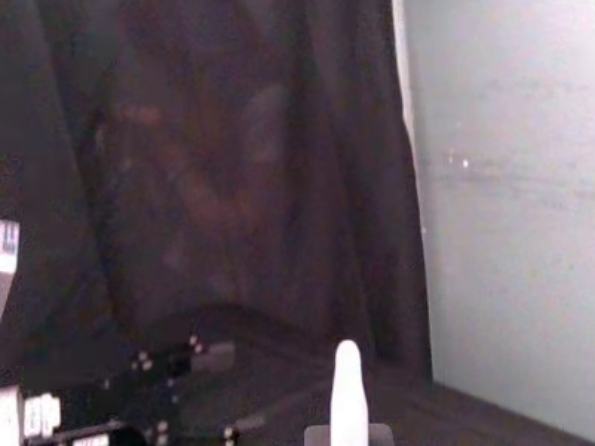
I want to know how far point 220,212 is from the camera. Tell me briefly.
I'd estimate 895 mm.
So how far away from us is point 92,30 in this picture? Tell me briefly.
It's roughly 758 mm from the lens.
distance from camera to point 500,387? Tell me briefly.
916 mm or so.
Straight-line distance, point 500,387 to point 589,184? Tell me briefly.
About 363 mm.
